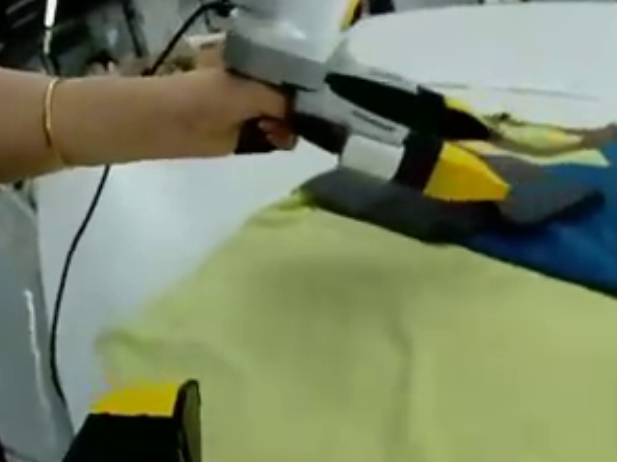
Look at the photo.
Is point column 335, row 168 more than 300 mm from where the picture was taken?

yes

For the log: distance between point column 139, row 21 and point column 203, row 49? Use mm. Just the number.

4744

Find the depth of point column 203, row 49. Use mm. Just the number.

1326

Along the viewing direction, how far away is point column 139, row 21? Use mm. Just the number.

5107

